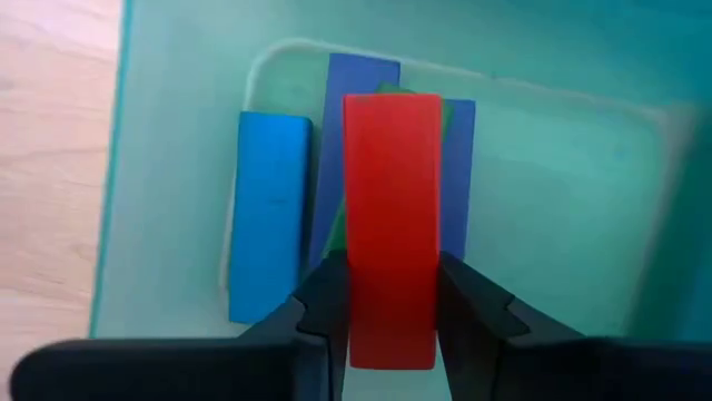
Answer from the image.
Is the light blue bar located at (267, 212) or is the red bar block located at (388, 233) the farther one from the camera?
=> the light blue bar
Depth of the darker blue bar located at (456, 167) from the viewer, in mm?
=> 123 mm
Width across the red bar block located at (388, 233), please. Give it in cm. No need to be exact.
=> 2 cm
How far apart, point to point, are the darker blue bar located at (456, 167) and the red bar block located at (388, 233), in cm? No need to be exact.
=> 4 cm
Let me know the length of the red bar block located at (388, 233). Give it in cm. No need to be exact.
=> 7 cm
